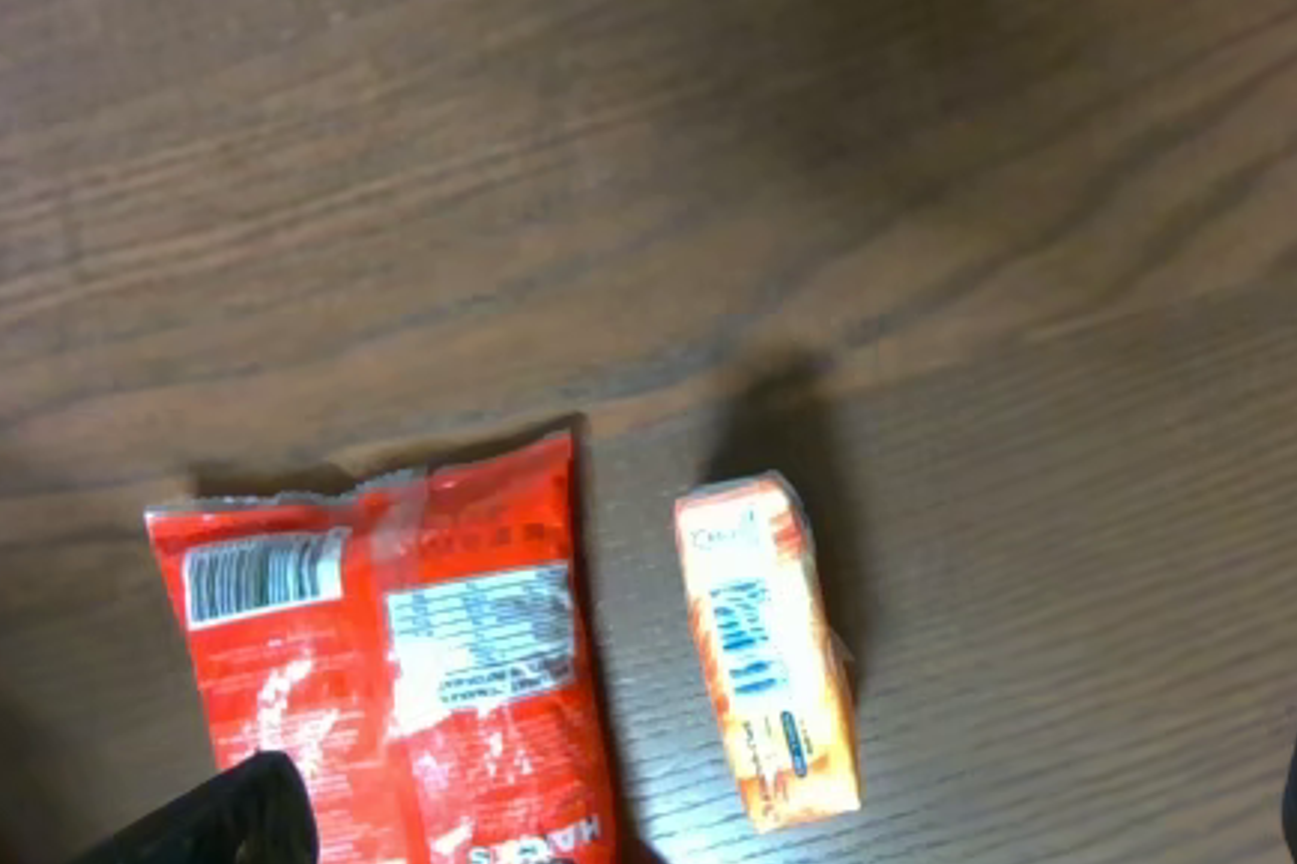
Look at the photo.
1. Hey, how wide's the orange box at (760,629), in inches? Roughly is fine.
1 in
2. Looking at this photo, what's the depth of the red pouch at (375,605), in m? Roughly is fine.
0.23 m
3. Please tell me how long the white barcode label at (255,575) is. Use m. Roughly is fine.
0.04 m
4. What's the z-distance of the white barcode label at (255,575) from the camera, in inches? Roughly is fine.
9 in
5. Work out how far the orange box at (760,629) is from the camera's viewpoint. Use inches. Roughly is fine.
8 in
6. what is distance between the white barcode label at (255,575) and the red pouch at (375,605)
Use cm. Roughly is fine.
3 cm
